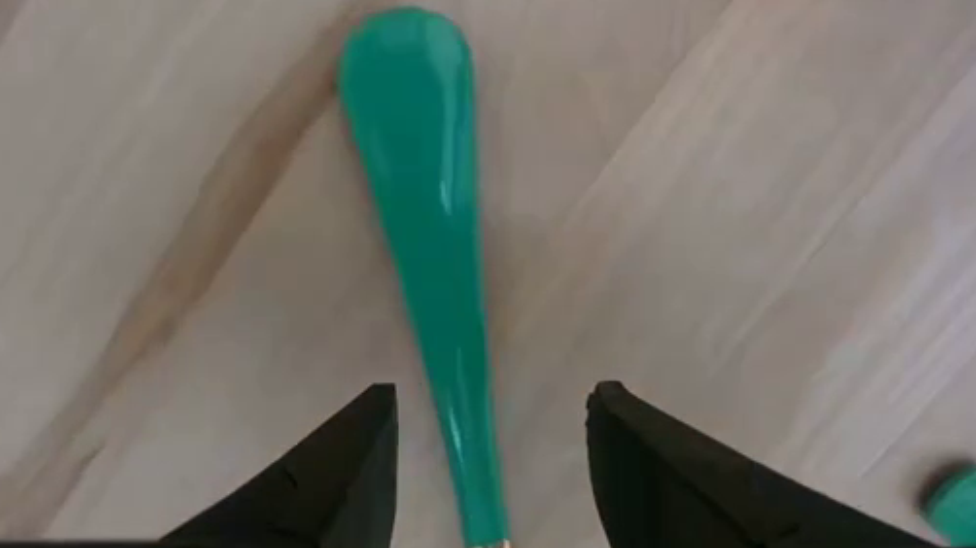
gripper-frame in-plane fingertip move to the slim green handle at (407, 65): left: 1.3 cm and up: 5.6 cm
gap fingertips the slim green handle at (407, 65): 5.9 cm
